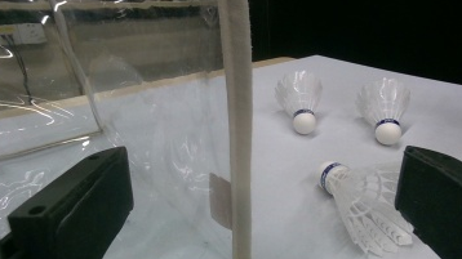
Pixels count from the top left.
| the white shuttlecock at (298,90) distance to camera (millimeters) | 342 |
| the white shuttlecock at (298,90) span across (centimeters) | 5.2 |
